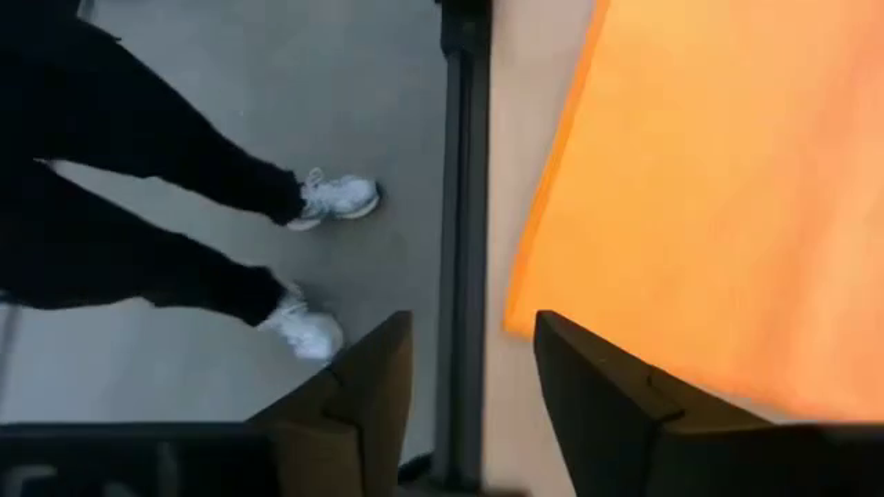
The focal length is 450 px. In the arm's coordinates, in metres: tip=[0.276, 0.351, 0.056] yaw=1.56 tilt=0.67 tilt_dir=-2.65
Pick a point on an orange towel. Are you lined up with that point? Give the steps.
Orange towel: at (700, 249)
Going straight down, the gripper lands at: (529, 335)
Offset right in the picture ≈ 0.063 m
Offset up in the picture ≈ 0.031 m
Picture right, in the arm's axes = (cos(yaw), sin(yaw)) = (cos(1.56), sin(1.56)) = (0.011, 1.000)
Picture up, in the arm's axes = (-sin(yaw), cos(yaw)) = (-1.000, 0.011)
Move = offset right × picture right + offset up × picture up = 0.063 × (0.011, 1.000) + 0.031 × (-1.000, 0.011) = (-0.030, 0.063) m
Target = tip + move = (0.276, 0.351) + (-0.030, 0.063) = (0.246, 0.414) m
Length of the move = √((-0.030)² + 0.063²) = 0.070 m
Lined up (within 0.02 m)? 0.070 ≥ 0.02, so no
